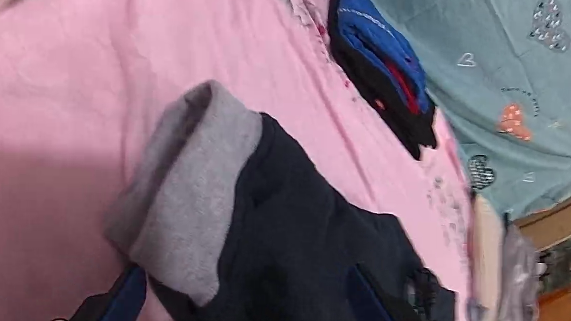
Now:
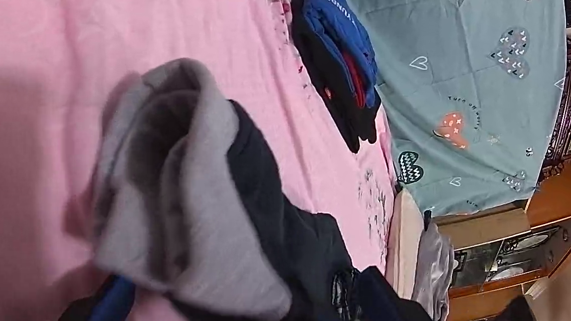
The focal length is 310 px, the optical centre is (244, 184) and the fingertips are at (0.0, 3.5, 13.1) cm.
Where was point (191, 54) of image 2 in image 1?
[232, 78]
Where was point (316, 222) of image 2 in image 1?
[377, 221]
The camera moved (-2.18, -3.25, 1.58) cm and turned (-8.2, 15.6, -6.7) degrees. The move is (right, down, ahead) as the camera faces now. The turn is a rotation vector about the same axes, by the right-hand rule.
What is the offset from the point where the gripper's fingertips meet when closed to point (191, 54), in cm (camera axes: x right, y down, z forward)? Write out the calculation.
Match in image 1: (232, 78)
Lens distortion: too large to triangulate
Estimated depth ~ 20.4 cm
Right of the camera ~ -3.7 cm
Down from the camera ~ -9.2 cm
From the fingertips = (right, down, depth) - fingertips = (-3.7, -9.2, 20.4) - (0.0, 3.5, 13.1) = (-3.7, -12.7, 7.3) cm
Would the fingertips close on that exact spot? no
